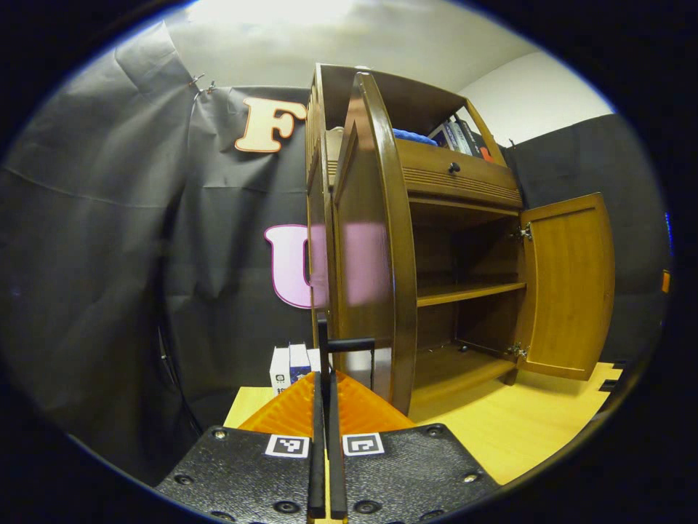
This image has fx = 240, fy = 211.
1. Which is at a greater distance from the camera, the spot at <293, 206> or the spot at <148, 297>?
the spot at <293, 206>
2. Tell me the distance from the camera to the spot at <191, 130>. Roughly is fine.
approx. 492 mm
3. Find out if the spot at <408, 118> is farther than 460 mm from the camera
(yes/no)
yes
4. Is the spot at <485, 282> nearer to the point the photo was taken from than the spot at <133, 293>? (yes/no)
no
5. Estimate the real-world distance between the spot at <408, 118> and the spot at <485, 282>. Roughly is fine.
approx. 715 mm
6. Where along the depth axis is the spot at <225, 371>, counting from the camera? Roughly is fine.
approx. 532 mm
